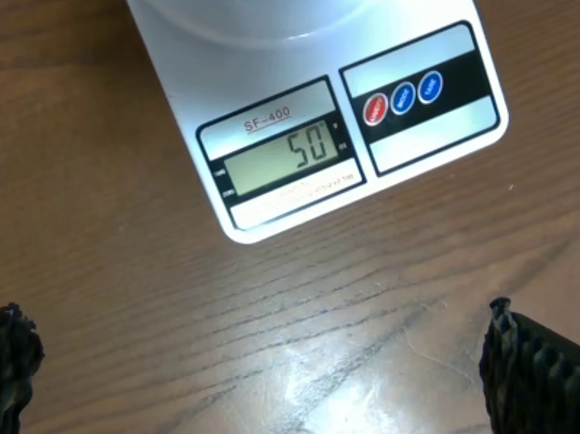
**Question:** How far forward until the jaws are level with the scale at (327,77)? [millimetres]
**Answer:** Still 149 millimetres.

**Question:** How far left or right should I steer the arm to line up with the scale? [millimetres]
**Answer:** Estimate: 31 millimetres to the right.

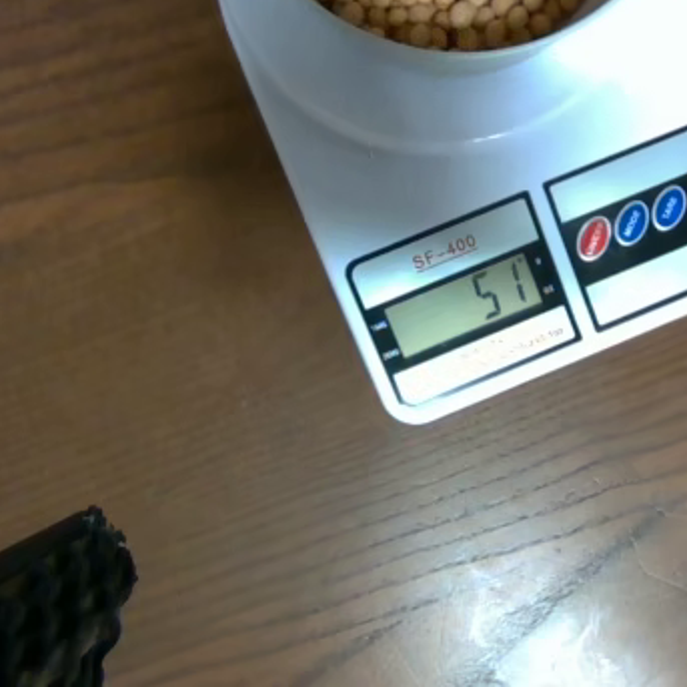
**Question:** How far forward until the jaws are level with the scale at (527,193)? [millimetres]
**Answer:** Still 149 millimetres.

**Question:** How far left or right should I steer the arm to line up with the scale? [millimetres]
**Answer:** Estimate: 31 millimetres to the right.

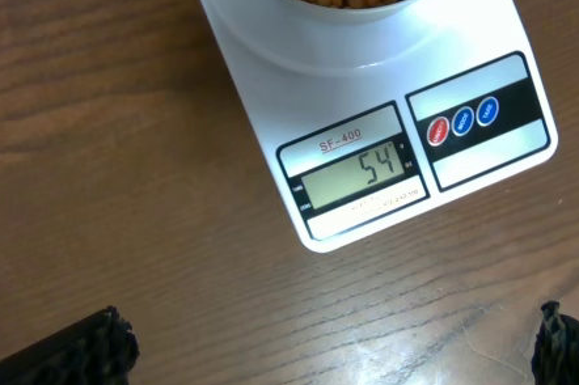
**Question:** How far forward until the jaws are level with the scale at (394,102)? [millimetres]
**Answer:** Still 149 millimetres.

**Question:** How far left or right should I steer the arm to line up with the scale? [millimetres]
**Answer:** Estimate: 31 millimetres to the right.

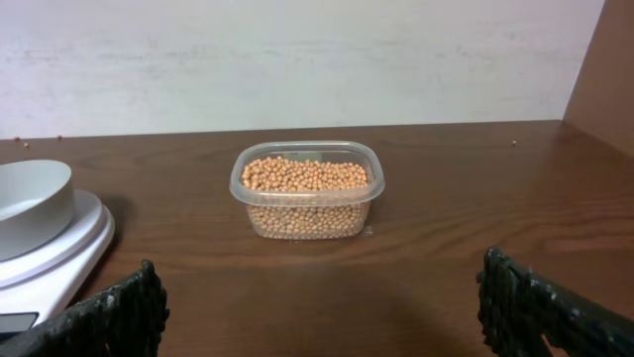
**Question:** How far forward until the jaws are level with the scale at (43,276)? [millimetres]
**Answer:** Still 147 millimetres.

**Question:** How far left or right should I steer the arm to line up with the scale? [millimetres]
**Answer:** Estimate: 242 millimetres to the left.

